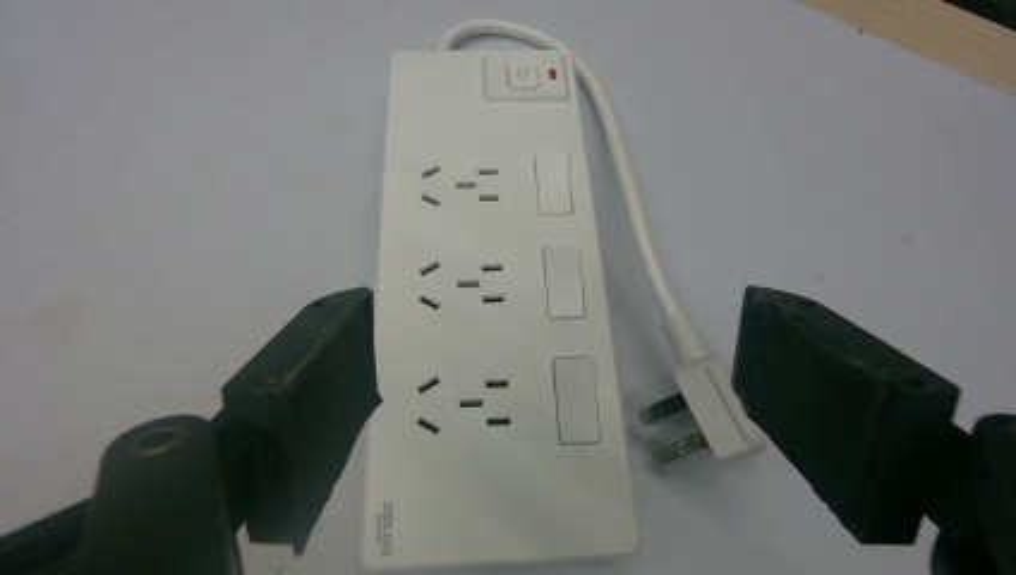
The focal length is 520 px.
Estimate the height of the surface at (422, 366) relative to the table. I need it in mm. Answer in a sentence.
Its height is 24 mm.
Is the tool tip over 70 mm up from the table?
yes
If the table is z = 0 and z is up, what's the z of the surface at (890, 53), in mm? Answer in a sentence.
It's 0 mm up.
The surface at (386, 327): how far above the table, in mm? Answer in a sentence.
It's 24 mm up.
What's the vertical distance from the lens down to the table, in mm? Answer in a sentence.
The camera is at 200 mm.
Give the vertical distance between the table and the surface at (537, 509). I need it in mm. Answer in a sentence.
It's 24 mm up.
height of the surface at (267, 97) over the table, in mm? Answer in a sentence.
Its height is 0 mm.
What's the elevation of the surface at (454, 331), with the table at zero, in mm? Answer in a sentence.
It's 24 mm up.
